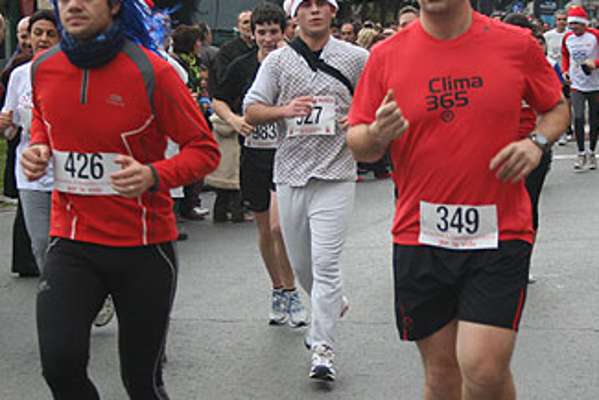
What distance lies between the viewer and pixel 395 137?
15.3 ft

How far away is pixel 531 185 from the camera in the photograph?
9.77 metres

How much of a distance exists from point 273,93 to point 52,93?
269 centimetres

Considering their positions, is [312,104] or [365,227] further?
[365,227]

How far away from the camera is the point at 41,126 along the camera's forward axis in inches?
206

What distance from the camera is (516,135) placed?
4804 mm

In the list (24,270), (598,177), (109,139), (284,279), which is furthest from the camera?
(598,177)

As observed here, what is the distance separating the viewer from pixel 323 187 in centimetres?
758

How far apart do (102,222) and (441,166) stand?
1.14 meters

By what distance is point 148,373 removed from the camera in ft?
16.5

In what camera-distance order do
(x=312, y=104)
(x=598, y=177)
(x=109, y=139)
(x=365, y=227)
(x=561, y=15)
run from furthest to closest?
(x=561, y=15) > (x=598, y=177) > (x=365, y=227) > (x=312, y=104) > (x=109, y=139)

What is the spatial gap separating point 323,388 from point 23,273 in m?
4.28

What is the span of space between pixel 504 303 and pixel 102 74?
5.01ft

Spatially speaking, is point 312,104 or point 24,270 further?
point 24,270

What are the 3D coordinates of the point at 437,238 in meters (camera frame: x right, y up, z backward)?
(0.45, -0.12, -4.77)

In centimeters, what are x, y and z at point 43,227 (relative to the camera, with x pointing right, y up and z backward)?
(-143, -16, -836)

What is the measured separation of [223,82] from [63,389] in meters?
4.62

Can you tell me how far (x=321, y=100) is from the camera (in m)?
7.49

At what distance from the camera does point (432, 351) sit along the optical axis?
4831mm

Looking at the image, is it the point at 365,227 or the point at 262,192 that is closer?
the point at 262,192

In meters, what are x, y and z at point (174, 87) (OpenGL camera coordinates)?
(-0.42, 0.38, -5.00)

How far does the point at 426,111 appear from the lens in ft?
15.6

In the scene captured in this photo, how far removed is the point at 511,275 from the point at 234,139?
1007cm
